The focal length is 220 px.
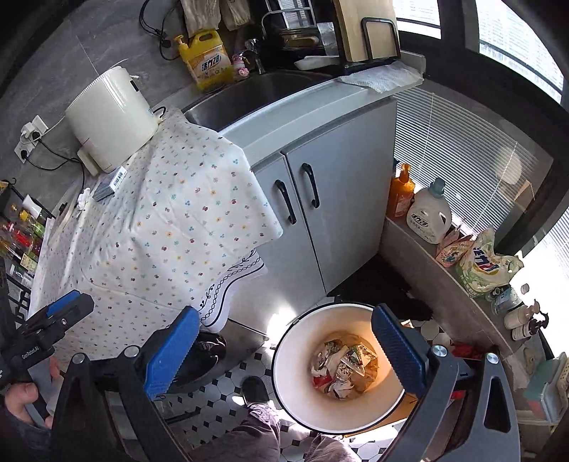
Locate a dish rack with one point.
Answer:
[366,42]

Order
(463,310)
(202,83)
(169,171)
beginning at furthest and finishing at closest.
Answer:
(463,310)
(202,83)
(169,171)

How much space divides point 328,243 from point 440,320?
2.379ft

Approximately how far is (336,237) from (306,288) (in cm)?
25.1

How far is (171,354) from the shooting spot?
0.074 metres

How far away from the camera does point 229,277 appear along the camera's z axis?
46.4 centimetres

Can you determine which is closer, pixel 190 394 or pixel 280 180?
pixel 280 180

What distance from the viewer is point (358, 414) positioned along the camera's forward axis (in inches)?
11.75

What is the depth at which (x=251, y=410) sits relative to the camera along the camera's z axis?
30.06 inches

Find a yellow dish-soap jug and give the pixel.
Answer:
(206, 59)

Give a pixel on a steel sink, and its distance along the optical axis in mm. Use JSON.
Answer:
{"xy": [256, 94], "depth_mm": 568}

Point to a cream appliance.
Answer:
(110,117)

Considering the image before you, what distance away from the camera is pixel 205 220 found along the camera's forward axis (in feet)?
1.017

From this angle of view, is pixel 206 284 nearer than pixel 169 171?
No

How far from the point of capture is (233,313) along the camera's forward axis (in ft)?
2.024

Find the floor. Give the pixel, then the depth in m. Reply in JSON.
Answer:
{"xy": [228, 384], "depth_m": 0.943}

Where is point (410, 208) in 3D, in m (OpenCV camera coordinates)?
(0.452, -0.124, 0.684)

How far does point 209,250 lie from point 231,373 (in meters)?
0.929

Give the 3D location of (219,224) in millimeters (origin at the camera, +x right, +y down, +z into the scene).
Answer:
(-100, -30, 331)

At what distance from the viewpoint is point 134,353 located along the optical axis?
0.204 feet

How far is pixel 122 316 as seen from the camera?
0.320m

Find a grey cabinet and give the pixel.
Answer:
[320, 199]

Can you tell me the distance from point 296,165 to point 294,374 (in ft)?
1.352
